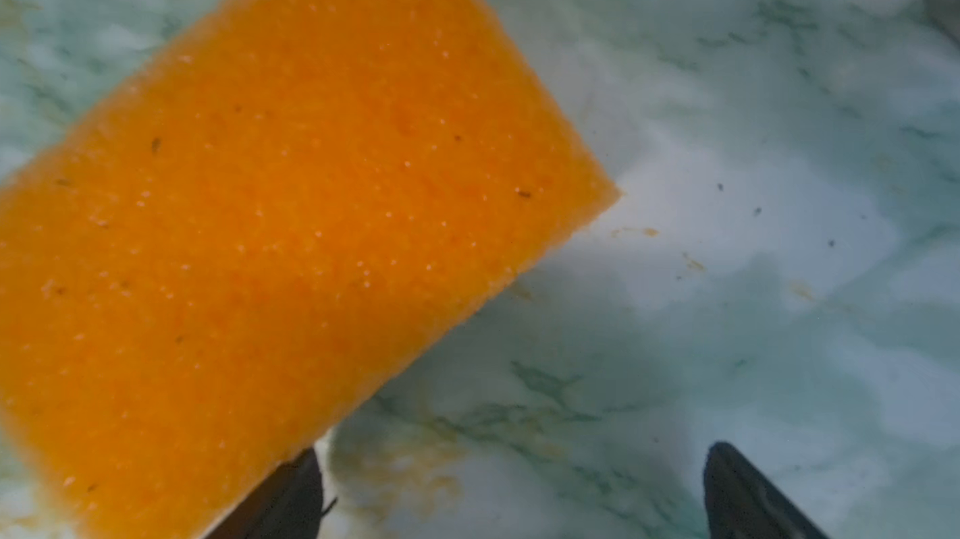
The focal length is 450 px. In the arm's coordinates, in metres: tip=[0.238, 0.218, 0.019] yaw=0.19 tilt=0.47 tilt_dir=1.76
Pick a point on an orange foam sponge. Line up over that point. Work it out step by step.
Orange foam sponge: at (338, 164)
Where the gripper would land: (507, 448)
Gap right in the image ≈ -0.030 m
Gap up in the image ≈ 0.058 m
Image right, in the arm's axes = (cos(yaw), sin(yaw)) = (cos(0.19), sin(0.19)) = (0.982, 0.189)
Image up, in the arm's axes = (-sin(yaw), cos(yaw)) = (-0.189, 0.982)
Move = gap right * image right + gap up * image up = -0.030 * (0.982, 0.189) + 0.058 * (-0.189, 0.982) = (-0.040, 0.051) m
Target = tip + move = (0.238, 0.218) + (-0.040, 0.051) = (0.198, 0.269) m
Distance to move = sqrt((-0.040)^2 + 0.051^2) = 0.065 m
Already lined up (within 0.02 m)? 0.065 >= 0.02, so no
